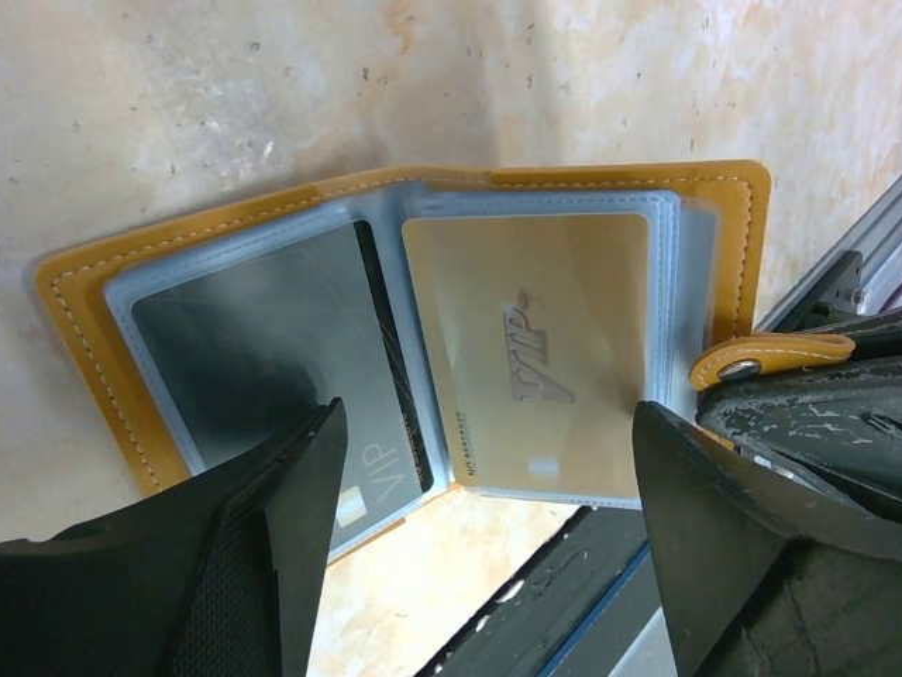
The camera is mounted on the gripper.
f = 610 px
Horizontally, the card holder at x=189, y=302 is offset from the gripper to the left.
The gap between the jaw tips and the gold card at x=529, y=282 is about 35 mm.
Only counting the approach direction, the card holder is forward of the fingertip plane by 5 mm.
